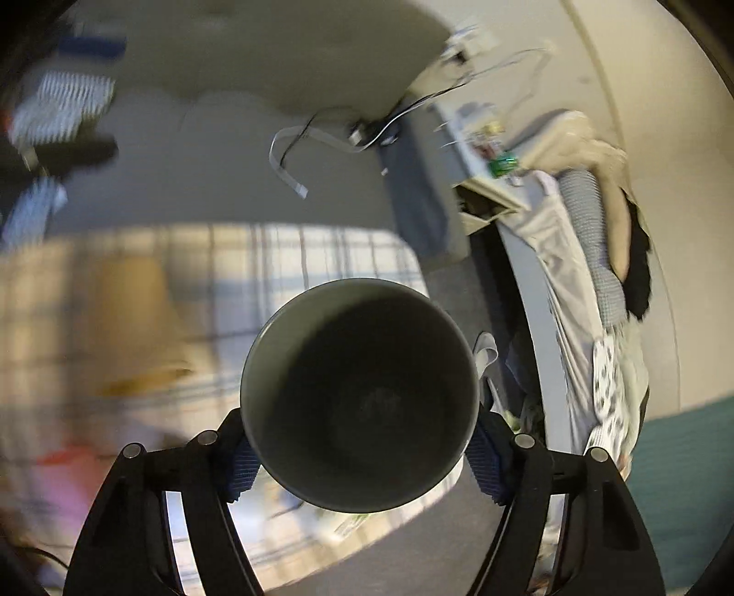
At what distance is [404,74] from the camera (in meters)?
0.60

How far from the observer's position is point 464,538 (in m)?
0.94

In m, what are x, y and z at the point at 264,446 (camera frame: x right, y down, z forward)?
(-0.030, 0.040, 0.071)

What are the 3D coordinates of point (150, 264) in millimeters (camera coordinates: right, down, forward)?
(-163, -32, 165)

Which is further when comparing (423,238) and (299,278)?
(423,238)

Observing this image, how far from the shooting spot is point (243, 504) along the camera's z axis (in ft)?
0.66

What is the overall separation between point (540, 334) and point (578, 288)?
0.923 feet

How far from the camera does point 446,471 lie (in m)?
0.07

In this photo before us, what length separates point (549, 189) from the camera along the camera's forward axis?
1.06 m

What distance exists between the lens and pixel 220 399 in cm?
22.5

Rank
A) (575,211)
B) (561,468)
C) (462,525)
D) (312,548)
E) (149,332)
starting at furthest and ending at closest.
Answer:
1. (575,211)
2. (462,525)
3. (312,548)
4. (149,332)
5. (561,468)

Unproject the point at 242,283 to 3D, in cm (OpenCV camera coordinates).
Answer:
(-12.6, -2.4, 26.6)

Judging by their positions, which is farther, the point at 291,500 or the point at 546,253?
the point at 546,253

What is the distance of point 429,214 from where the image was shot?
2.214ft

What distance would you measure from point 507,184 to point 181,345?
1157mm

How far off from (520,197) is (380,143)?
26.44 inches

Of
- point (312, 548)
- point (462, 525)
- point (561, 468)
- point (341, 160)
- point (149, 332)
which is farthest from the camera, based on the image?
point (462, 525)

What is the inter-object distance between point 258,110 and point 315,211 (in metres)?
0.35

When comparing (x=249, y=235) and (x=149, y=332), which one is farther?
(x=249, y=235)

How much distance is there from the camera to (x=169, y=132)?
0.42 m

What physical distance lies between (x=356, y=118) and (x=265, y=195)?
0.42 metres

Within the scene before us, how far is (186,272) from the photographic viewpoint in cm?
23.5

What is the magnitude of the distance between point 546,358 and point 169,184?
4.820 feet
